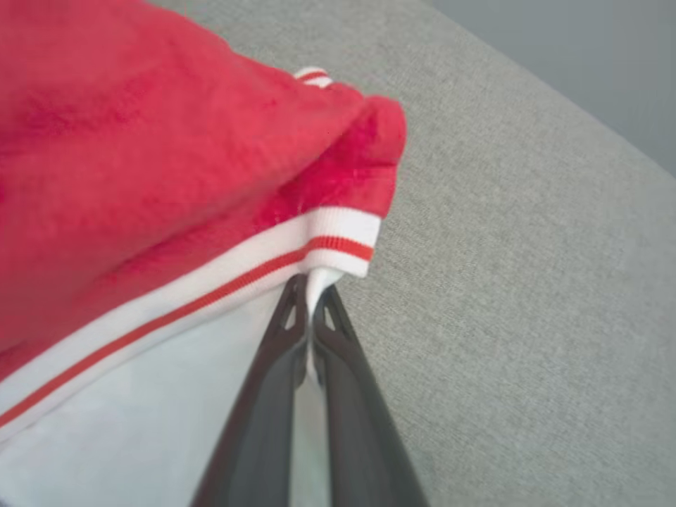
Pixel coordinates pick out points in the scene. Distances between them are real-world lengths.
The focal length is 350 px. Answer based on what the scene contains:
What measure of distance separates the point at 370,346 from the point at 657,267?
0.19 m

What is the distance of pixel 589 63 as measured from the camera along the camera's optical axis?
386 millimetres

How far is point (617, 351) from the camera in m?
0.20

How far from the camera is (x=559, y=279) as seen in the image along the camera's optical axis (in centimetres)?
19.7

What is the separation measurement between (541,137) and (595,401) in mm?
151

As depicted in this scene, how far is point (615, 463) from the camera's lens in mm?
182

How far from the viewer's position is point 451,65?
0.22 metres

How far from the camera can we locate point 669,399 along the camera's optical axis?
20.2 cm

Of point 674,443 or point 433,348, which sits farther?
point 674,443

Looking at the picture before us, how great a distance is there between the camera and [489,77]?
0.23 metres

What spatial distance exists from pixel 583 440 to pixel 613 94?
1.259 feet

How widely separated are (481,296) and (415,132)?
9.2 centimetres

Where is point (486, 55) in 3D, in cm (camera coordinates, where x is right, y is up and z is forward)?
(9.7, 12.9, 23.5)

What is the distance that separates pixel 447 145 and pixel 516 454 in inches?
6.16

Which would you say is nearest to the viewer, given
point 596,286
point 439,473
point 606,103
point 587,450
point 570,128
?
point 439,473

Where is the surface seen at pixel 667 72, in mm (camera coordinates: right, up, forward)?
(327, 179, 363)

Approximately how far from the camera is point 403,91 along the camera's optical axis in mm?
200

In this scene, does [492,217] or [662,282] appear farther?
[662,282]

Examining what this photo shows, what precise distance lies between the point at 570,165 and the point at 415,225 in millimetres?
120

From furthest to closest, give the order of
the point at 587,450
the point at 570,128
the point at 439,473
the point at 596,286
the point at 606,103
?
1. the point at 606,103
2. the point at 570,128
3. the point at 596,286
4. the point at 587,450
5. the point at 439,473

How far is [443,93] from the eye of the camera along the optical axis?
0.21m

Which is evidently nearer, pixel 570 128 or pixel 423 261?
pixel 423 261

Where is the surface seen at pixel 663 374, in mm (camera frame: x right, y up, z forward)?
(179, -67, 205)
